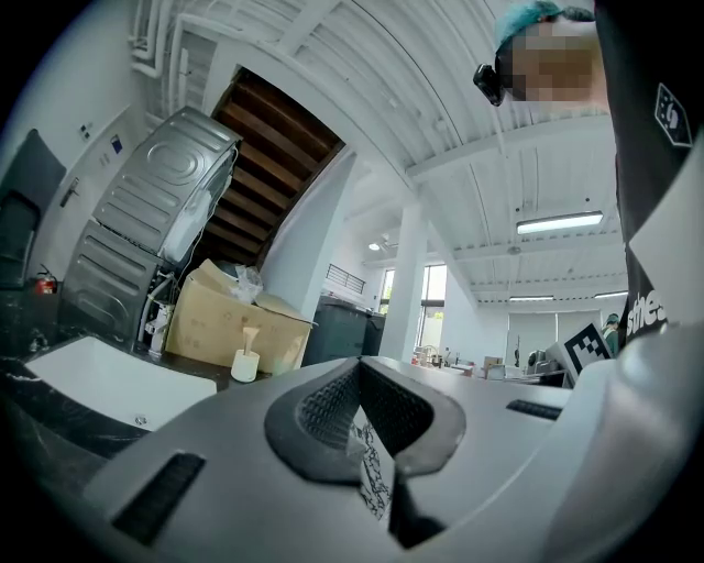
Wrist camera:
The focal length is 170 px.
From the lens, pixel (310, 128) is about 1.23 meters away.
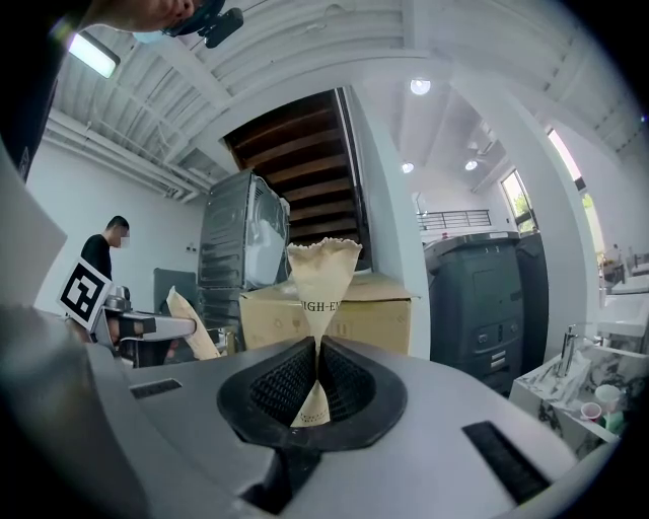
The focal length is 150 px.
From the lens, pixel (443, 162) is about 3.62 meters away.
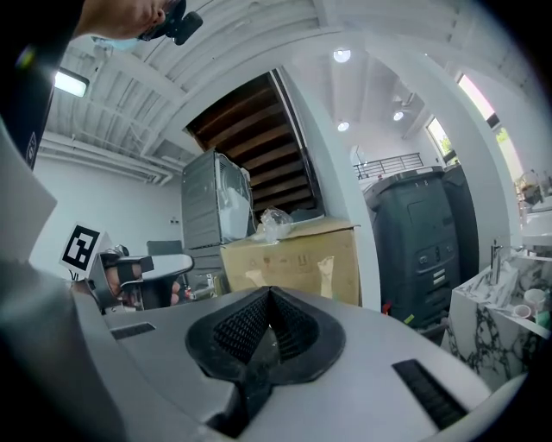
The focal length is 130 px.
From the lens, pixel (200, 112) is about 1.10 meters away.
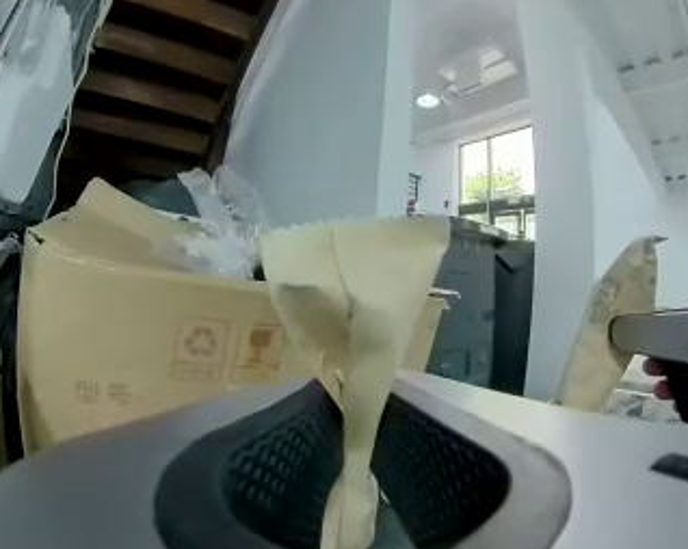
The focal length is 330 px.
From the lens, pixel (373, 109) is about 0.76 meters away.
